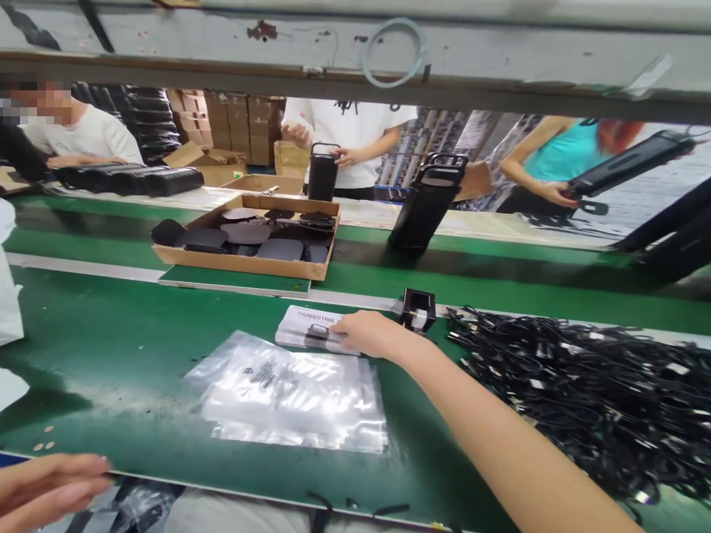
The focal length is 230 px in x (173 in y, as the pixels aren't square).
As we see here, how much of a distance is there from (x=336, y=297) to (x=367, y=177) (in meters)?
0.795

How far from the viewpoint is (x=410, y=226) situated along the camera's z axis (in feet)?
2.065

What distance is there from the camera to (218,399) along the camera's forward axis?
259mm

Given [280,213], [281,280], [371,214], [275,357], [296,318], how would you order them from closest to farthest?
1. [275,357]
2. [296,318]
3. [281,280]
4. [280,213]
5. [371,214]

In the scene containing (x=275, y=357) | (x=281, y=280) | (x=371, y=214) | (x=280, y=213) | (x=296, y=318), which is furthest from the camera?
(x=371, y=214)

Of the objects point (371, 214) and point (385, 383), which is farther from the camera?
point (371, 214)

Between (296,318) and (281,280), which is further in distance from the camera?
(281,280)

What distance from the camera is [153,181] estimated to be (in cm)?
73.2

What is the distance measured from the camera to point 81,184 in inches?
28.74

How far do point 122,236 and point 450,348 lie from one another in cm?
145.1

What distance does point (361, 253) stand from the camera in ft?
2.391

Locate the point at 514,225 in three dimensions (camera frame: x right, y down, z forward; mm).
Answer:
(600, -211, 1005)

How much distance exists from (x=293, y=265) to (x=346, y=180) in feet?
2.322

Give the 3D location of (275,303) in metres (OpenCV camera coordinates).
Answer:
(-0.153, 0.091, 0.417)

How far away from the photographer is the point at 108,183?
724 mm

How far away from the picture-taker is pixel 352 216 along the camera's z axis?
832 millimetres

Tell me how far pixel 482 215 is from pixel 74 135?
1.934 metres

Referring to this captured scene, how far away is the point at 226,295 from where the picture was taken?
410 millimetres

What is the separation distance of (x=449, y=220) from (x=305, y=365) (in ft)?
2.966

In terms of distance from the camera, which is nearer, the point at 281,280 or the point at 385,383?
the point at 385,383

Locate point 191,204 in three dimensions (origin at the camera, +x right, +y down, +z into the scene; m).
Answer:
(-0.613, -0.309, 0.775)

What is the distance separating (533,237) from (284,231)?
86.6 cm

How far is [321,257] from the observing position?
19.36 inches
